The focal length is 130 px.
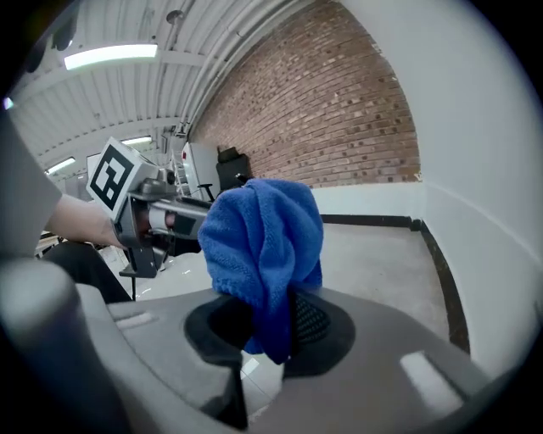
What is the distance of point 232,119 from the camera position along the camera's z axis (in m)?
1.702

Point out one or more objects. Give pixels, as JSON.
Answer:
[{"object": "cloth", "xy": [263, 242]}]

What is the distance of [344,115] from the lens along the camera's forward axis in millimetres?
811

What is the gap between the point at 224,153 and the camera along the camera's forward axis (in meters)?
1.738

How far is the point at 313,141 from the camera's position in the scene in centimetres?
107.9

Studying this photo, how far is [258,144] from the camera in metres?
1.545

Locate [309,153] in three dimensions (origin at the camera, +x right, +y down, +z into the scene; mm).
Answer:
(355, -616, 1153)

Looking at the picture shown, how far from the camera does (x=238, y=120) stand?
1.624 meters

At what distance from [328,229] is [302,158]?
742mm

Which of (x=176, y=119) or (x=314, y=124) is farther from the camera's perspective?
(x=176, y=119)

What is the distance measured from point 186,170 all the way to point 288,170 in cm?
195.7

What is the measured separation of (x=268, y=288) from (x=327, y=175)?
4.032ft

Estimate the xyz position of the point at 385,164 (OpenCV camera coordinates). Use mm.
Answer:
(858, -396, 748)

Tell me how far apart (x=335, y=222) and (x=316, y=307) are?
1.213 meters

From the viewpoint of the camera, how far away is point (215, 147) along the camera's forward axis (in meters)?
2.108

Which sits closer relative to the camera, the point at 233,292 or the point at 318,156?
the point at 233,292

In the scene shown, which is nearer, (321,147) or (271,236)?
(271,236)

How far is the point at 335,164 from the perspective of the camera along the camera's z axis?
102.5cm
